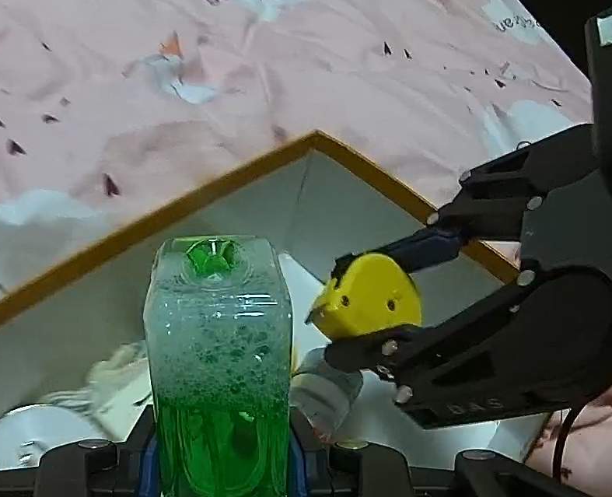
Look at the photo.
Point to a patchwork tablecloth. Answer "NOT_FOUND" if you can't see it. NOT_FOUND
Estimate the true distance between the surface at x=202, y=359 and the green bottle at x=221, y=386. Answer "NOT_FOUND" if you can't see it. 7 mm
